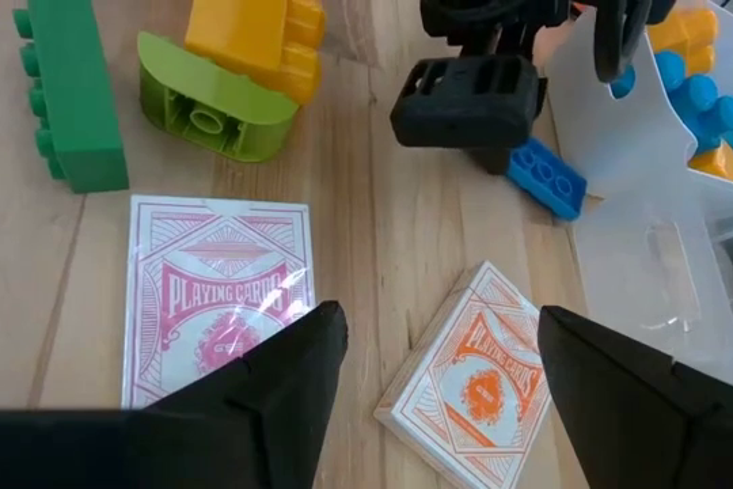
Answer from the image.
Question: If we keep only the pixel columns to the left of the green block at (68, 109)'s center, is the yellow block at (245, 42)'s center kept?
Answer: no

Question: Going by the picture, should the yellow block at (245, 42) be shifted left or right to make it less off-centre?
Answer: right

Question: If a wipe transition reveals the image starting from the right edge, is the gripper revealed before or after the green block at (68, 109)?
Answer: before

